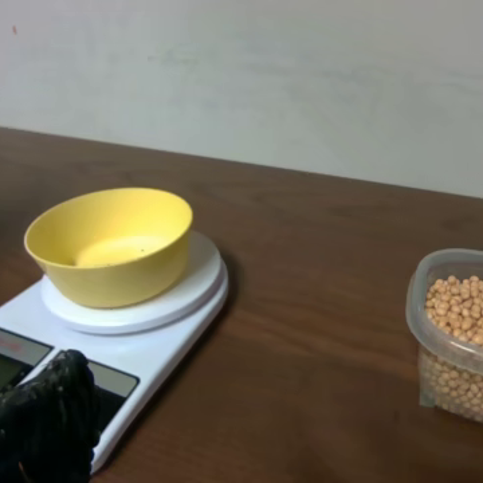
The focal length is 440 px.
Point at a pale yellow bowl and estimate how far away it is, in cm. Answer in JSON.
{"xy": [108, 242], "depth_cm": 36.8}
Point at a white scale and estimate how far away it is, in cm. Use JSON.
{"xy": [134, 340], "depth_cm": 30.7}
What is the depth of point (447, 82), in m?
0.52
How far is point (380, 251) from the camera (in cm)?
46.0
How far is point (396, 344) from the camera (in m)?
0.34
